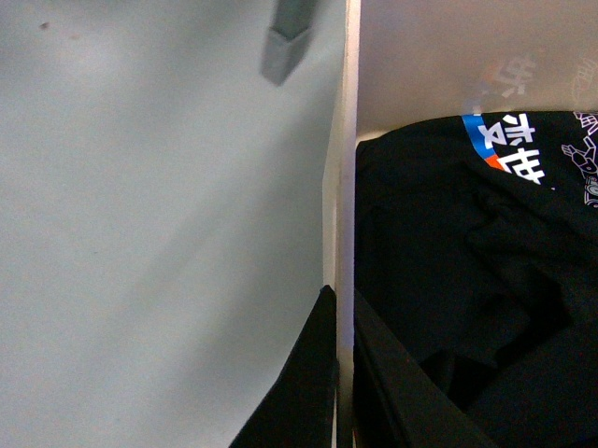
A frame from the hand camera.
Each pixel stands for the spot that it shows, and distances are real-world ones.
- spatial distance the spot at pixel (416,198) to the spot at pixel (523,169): 74 millimetres
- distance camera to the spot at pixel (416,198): 256 millimetres
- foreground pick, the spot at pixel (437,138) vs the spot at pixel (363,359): the spot at pixel (363,359)
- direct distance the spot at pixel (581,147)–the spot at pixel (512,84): 74 millimetres
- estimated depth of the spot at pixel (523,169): 250 millimetres
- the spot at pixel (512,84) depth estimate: 225 millimetres
